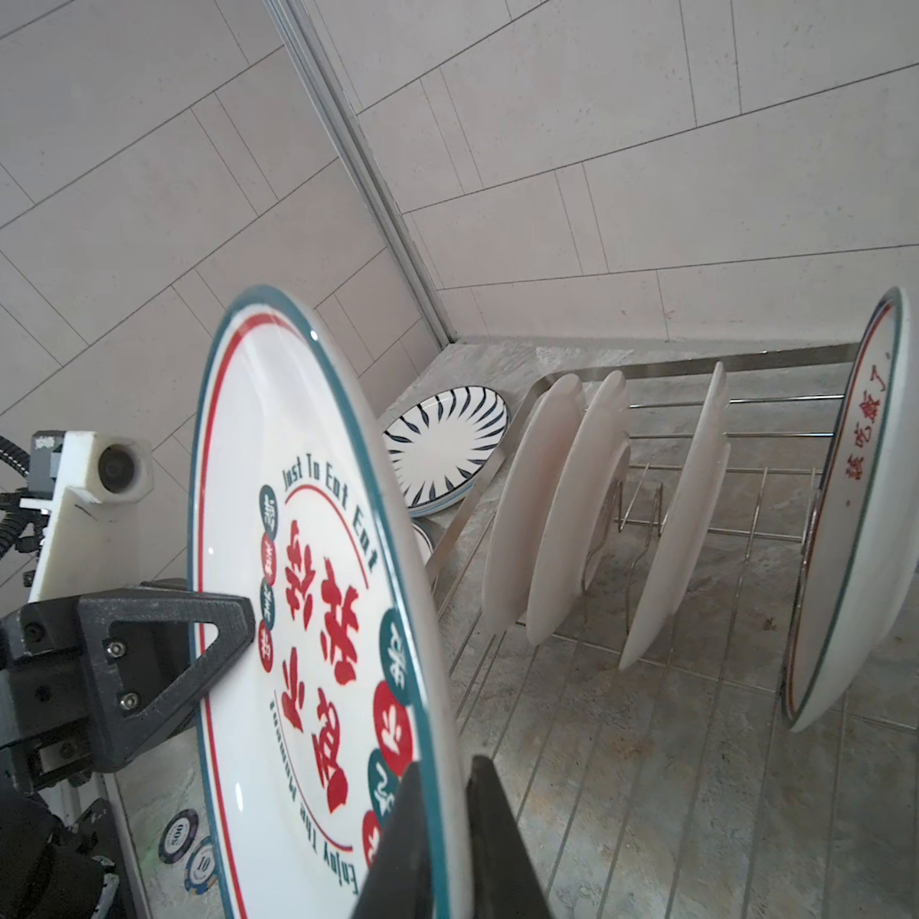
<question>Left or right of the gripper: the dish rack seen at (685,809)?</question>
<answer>Right.</answer>
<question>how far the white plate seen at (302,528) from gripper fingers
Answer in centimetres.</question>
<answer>~8.1 cm.</answer>
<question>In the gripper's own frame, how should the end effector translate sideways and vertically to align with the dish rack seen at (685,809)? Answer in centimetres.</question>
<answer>14.9 cm to the right, 20.1 cm down.</answer>
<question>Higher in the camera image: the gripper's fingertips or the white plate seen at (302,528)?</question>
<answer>The white plate seen at (302,528).</answer>
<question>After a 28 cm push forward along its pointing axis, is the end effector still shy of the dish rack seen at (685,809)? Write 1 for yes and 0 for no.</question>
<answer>0</answer>
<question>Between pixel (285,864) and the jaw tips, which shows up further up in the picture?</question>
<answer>The jaw tips.</answer>
